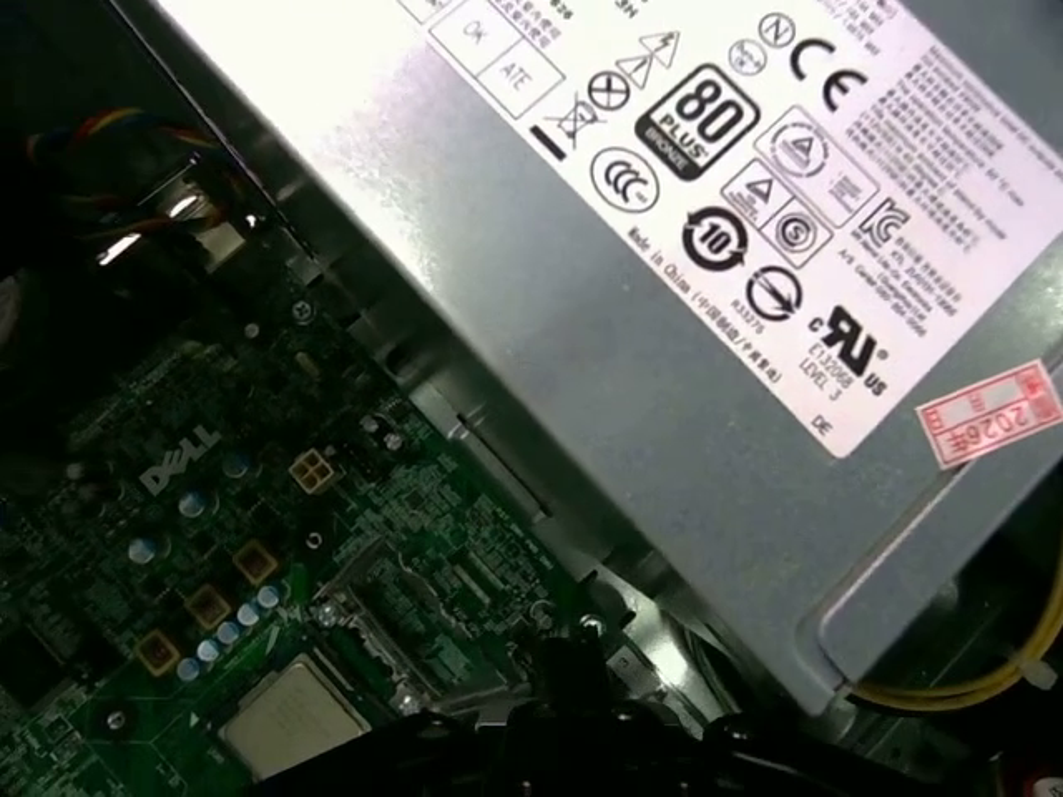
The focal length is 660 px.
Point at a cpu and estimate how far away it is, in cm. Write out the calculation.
Location: (296, 719)
Endpoints: (246, 766), (336, 687)
Apparent span = √((336 - 246)² + (766 - 687)²) = 120 px
Actual span ≈ 3.3 cm
Distance from the camera = focal length · actual span / apparent span = 660 · 3.3 / 120 = 18.1 cm
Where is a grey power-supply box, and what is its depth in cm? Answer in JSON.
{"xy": [665, 332], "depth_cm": 6.6}
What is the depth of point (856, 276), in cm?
6.8
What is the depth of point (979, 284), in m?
0.069
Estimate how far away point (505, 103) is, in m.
0.068
